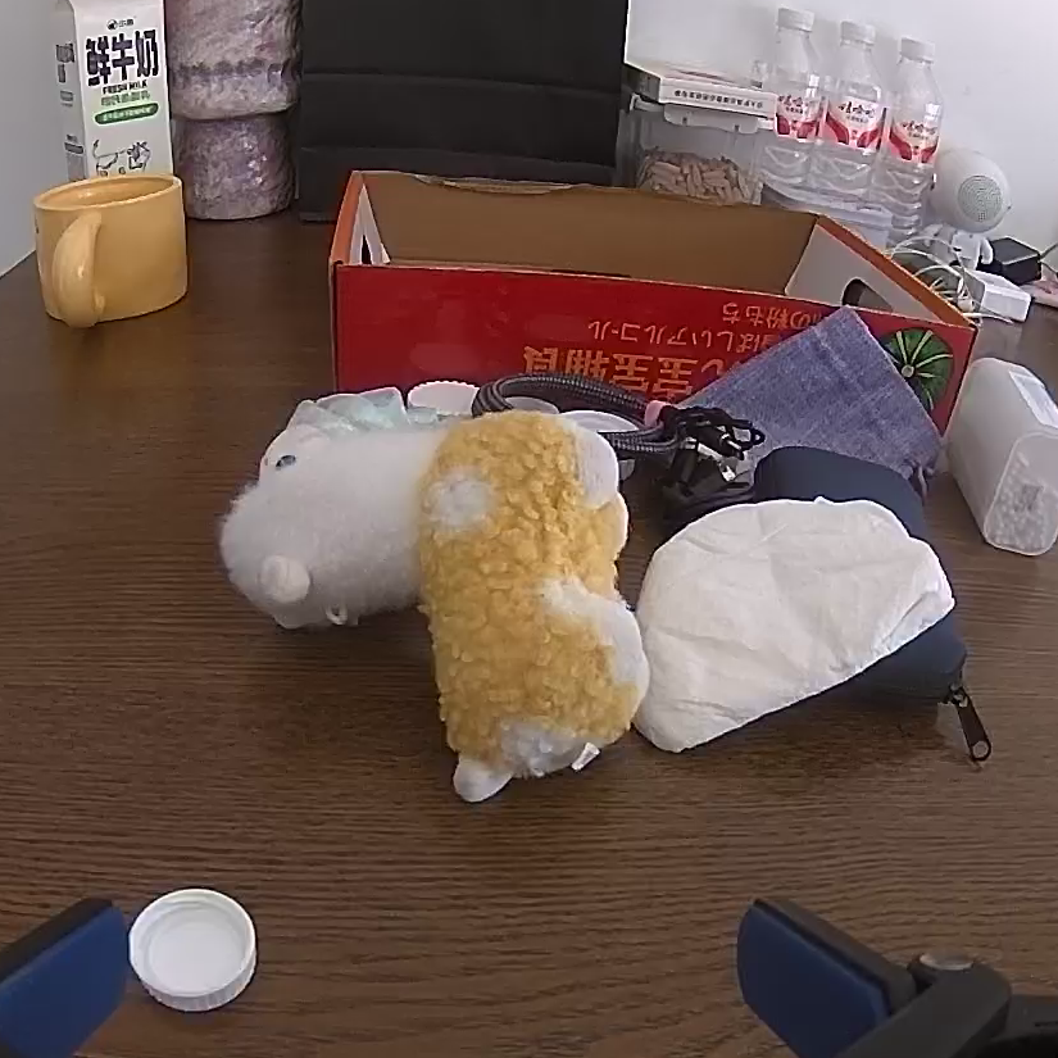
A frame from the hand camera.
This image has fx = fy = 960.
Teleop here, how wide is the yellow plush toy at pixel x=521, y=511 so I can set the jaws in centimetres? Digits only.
5.2
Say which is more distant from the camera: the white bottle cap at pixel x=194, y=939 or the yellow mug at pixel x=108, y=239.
yellow mug
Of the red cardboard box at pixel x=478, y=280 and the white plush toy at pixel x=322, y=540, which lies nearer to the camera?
white plush toy
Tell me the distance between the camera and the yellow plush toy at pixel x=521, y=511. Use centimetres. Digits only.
24.9
